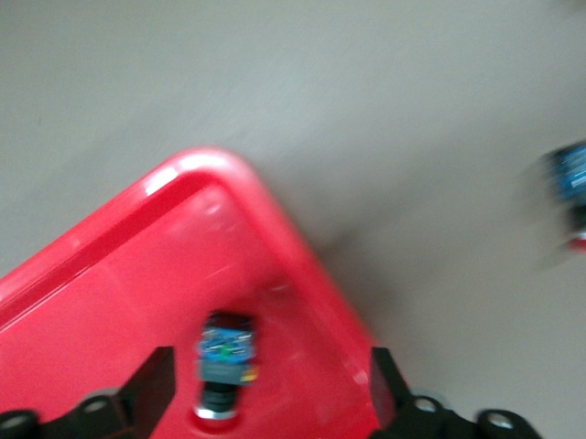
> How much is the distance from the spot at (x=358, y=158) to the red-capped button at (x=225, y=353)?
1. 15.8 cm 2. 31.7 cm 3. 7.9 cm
1.
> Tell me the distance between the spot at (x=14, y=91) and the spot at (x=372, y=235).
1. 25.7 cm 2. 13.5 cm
1.
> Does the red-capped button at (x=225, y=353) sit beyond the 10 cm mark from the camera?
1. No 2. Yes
2.
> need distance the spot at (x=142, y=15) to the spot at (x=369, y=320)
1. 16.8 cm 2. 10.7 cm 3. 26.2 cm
3.
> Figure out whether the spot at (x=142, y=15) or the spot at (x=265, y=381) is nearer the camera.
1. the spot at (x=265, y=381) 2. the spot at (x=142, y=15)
2.
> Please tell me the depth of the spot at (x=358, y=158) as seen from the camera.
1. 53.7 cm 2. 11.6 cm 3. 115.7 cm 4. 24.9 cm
4.
